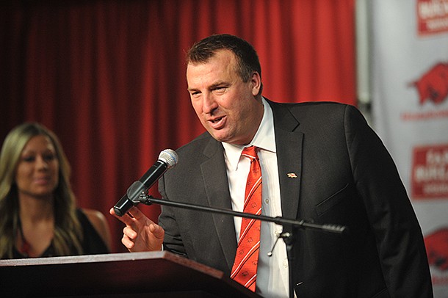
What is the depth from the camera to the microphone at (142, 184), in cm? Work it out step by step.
Opposite edges: (174, 151), (115, 213)
True size across the line of sight ≈ 25.5 cm
Size in the image = sqrt((174 - 115)^2 + (213 - 151)^2) = 86 px
Focal length ≈ 1440 px
Distance = focal length * true size / size in the image = 1440 * 25.5 / 86 = 427.0 cm
